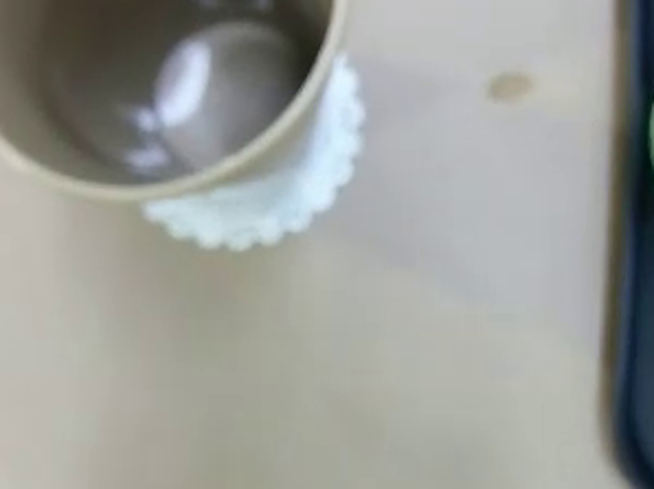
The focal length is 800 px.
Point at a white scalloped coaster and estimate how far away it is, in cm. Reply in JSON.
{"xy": [244, 215], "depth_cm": 30.1}
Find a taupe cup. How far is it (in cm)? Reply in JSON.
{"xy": [148, 14], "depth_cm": 24.5}
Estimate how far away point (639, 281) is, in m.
0.31
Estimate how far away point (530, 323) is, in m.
0.31
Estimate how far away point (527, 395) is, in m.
0.32
